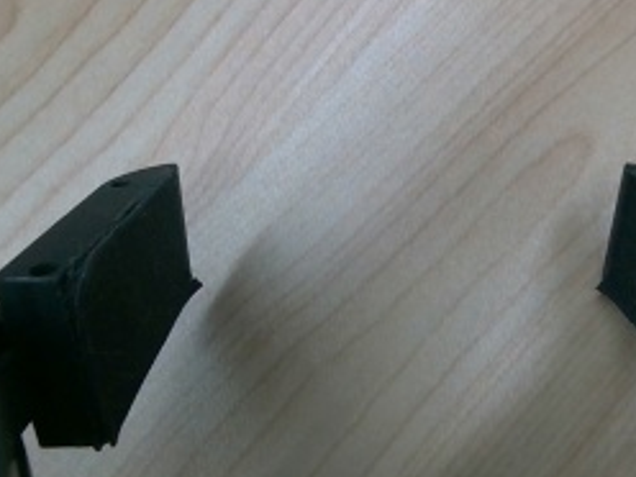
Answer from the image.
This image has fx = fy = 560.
**Could you estimate how far point column 234, row 70 is from the camera? Measure in cm. Leave out the unit.**
12.6

**From where this photo was taken, how far away is point column 42, row 147? Measure in cm. Leave out the unit.**
12.9

**If I drew a straight line from point column 434, row 285 to point column 191, row 450, how long would it be? Measure in cm. Leave out the unit.**
5.4

**distance from point column 473, row 19 to point column 234, row 70? Measure in cm. Leave out the unit.**
5.5

**How far does point column 191, row 450 lie from the point of view of this shot? Measure in cm. Leave out the unit.**
10.5

